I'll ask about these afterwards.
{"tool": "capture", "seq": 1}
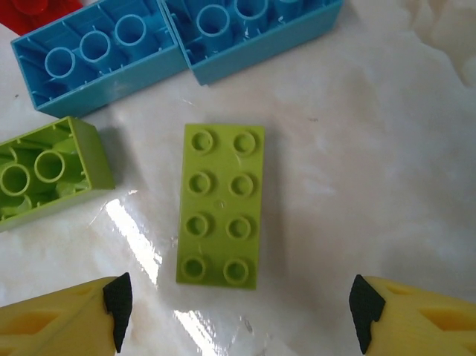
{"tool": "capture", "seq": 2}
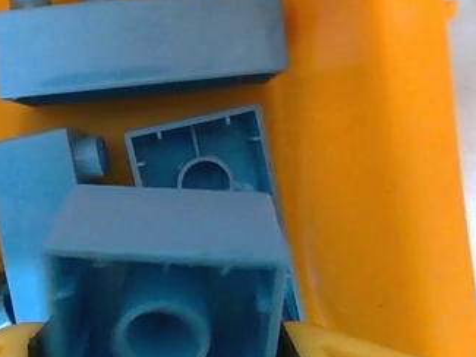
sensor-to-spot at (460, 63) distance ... 16.4 cm
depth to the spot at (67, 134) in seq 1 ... 12.6 cm
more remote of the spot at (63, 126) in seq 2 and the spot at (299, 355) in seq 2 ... the spot at (63, 126) in seq 2
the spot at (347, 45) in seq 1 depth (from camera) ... 13.1 cm
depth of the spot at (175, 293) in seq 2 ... 8.0 cm
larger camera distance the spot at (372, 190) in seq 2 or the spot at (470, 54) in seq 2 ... the spot at (470, 54) in seq 2
